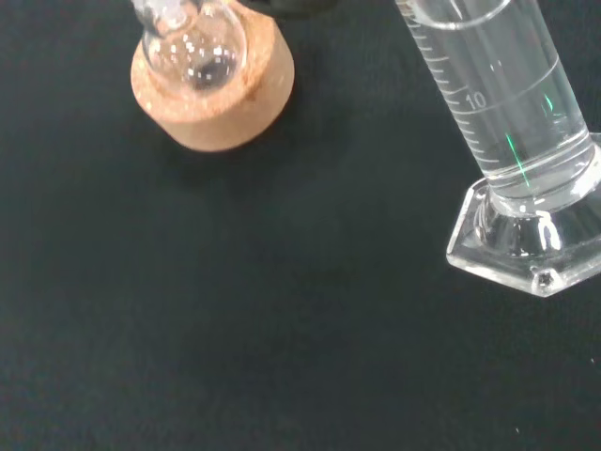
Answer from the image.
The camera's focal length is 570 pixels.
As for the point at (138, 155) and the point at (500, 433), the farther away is the point at (138, 155).
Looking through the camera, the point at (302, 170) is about 280 millimeters away.
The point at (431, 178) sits 258 millimeters from the camera.
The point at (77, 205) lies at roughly 314 millimeters from the camera.
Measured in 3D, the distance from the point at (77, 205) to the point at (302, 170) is 128 millimeters.
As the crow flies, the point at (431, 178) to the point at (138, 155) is 159 millimeters.
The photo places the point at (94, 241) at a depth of 302 millimeters.
